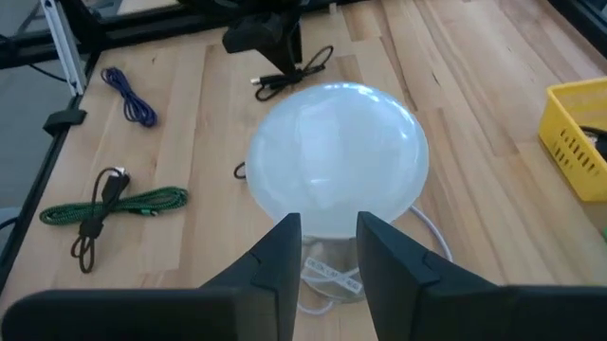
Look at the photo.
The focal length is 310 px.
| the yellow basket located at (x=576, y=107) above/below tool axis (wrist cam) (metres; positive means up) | 0.009 |
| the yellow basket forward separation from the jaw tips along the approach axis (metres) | 0.217 |
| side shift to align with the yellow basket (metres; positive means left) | -0.268 |
